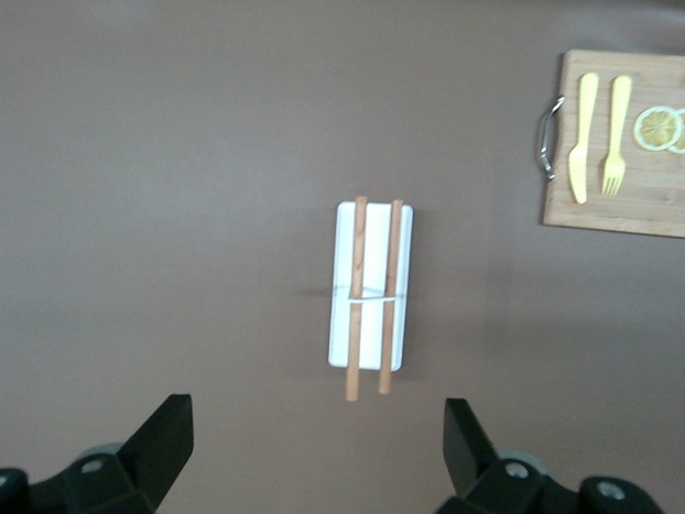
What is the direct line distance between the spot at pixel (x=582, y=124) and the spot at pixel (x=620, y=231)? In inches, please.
6.2 in.
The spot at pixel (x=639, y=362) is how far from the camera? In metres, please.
0.607 m.
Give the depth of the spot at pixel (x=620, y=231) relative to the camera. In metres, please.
0.591 m.
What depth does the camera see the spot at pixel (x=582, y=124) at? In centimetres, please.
58.1 cm.
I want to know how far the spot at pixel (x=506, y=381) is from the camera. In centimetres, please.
62.0 cm.
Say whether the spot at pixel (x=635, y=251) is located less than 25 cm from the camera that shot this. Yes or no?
No.
